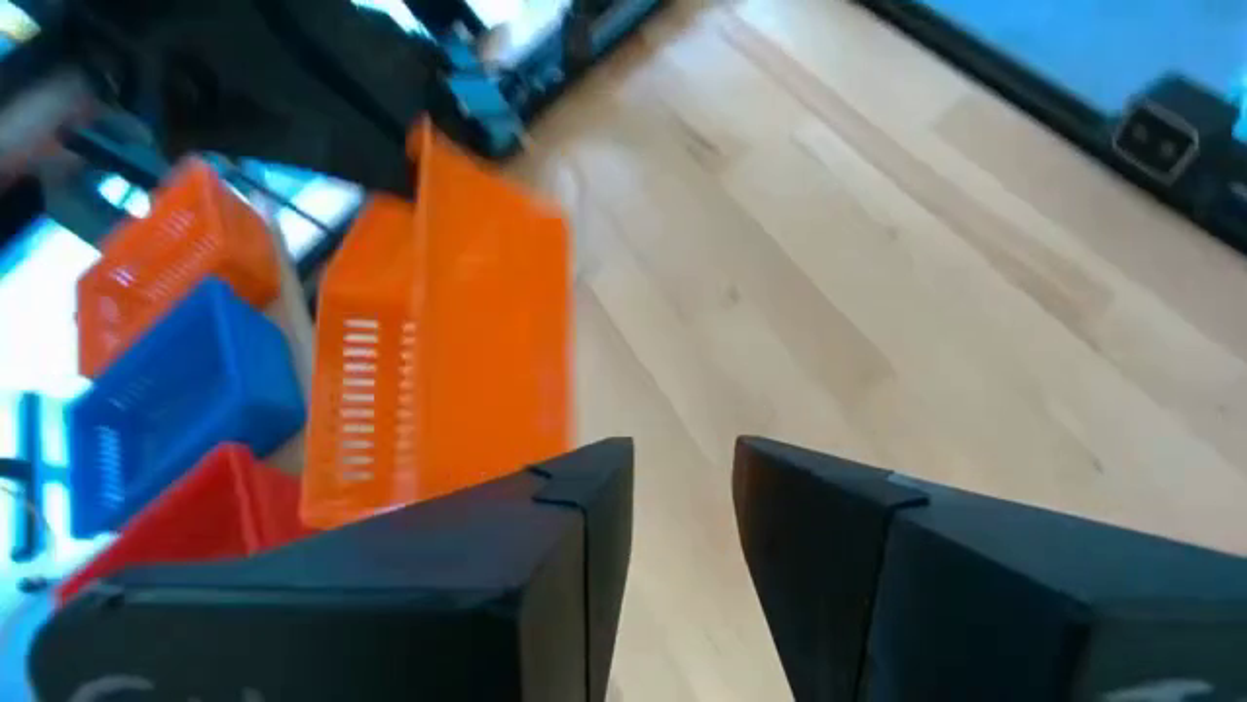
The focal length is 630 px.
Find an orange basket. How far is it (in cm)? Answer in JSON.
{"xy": [201, 236], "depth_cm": 47.2}
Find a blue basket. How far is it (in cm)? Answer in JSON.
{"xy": [197, 390], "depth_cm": 47.7}
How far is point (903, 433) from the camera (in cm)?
41.8
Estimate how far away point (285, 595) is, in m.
0.035
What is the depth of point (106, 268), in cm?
50.6
